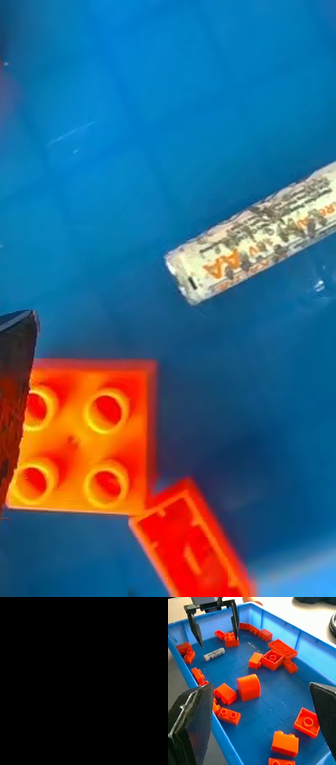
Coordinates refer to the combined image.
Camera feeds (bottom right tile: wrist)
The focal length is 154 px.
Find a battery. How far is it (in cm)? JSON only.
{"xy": [213, 654], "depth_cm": 31.1}
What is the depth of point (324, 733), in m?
0.082
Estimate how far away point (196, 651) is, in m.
0.336
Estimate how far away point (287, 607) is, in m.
0.512
